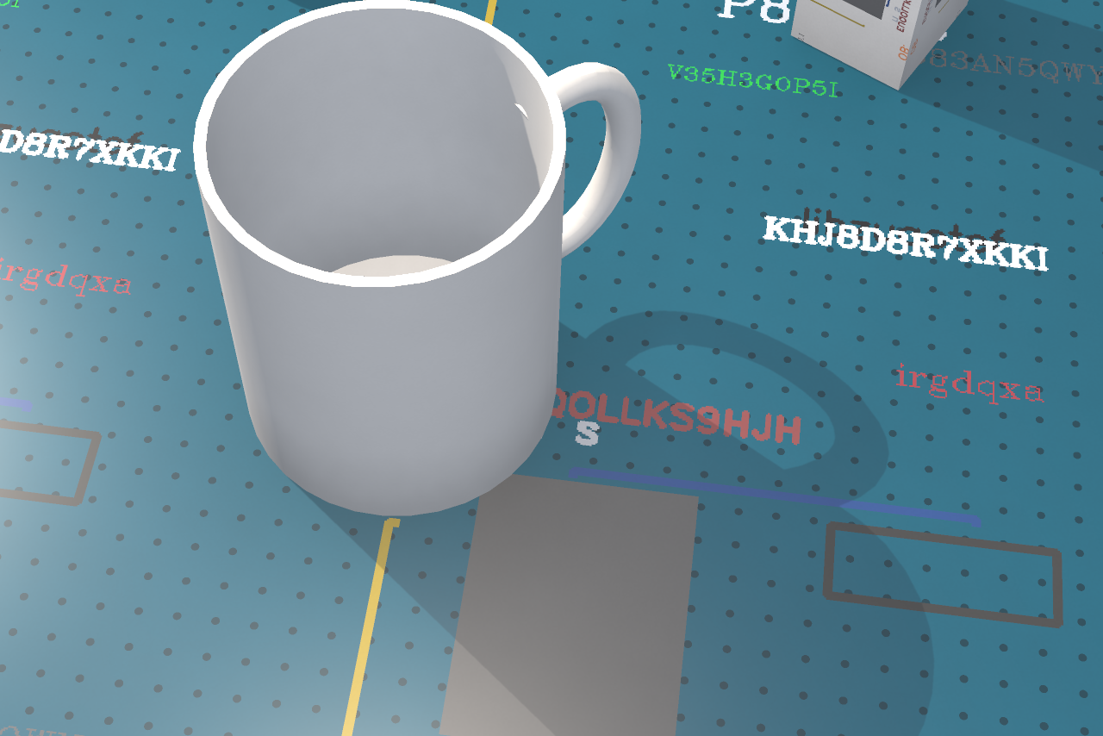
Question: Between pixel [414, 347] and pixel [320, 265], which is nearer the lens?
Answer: Pixel [414, 347].

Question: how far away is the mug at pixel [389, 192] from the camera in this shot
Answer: Roughly 54.5 cm.

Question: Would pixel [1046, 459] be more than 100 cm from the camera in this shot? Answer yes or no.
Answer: No.

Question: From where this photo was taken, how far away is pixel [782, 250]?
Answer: Roughly 58.0 cm.

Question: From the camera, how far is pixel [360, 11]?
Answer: Roughly 48.1 cm.

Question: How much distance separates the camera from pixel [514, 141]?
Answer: Roughly 50.2 cm.

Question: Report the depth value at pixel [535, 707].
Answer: Roughly 49.7 cm.

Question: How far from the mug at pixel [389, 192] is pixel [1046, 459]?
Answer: Roughly 20.4 cm.

